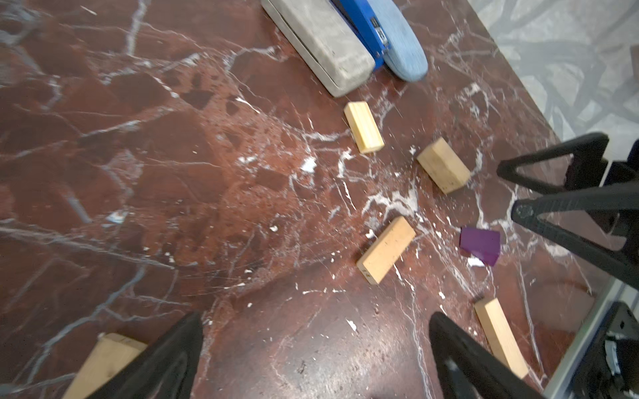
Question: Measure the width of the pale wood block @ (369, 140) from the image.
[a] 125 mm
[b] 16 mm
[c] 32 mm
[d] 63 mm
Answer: c

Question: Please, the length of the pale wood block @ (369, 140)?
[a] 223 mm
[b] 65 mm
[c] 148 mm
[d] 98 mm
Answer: b

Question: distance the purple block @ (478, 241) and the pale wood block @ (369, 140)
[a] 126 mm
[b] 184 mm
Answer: b

